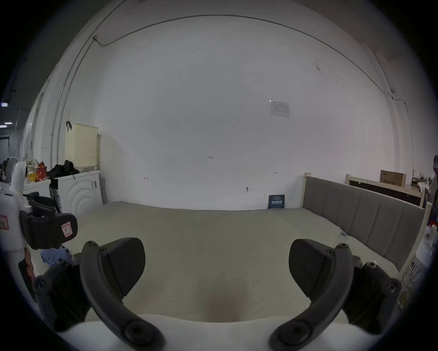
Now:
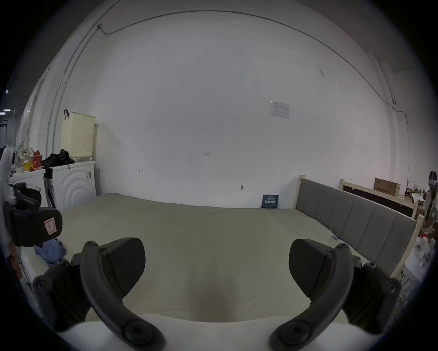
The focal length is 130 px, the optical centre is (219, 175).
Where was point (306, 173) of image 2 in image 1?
[311, 171]
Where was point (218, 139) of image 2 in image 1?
[221, 142]
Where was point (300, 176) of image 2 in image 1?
[305, 174]
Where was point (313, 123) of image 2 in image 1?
[314, 119]
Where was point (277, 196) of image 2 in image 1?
[283, 196]
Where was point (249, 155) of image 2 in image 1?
[252, 156]
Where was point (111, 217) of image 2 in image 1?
[118, 225]
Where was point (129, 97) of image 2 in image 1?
[130, 106]
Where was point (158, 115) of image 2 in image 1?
[159, 122]
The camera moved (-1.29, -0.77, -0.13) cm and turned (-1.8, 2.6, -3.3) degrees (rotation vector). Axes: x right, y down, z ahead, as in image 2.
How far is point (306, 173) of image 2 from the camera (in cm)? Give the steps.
Same point in image 1: (311, 171)
Lens distortion: too large to triangulate
Depth ≈ 120.7 cm
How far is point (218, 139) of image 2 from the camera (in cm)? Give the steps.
Same point in image 1: (221, 142)
Lens distortion: small
Without the rotation = (221, 142) rotated by (1.8, -2.6, 3.3) degrees = (217, 138)
Parallax in x = 217 − 218 = -1 px, too small to triangulate
Depth ≈ 111.7 cm
